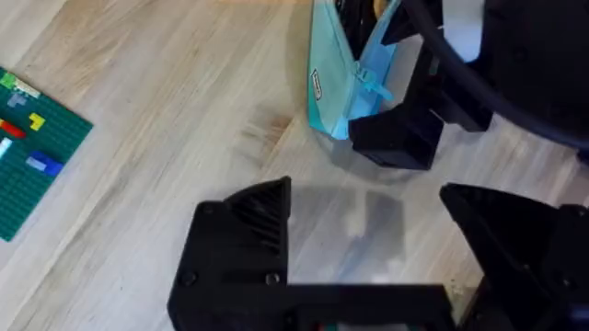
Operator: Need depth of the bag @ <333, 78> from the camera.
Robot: 34.7 cm
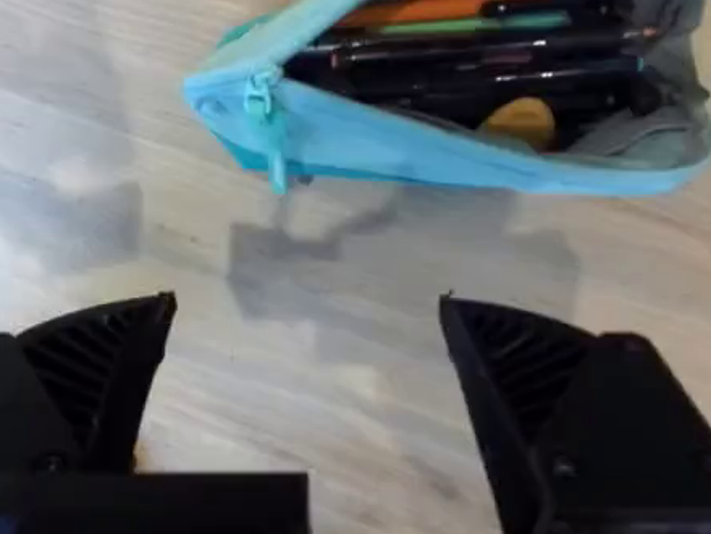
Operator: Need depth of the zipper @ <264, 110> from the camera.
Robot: 23.6 cm
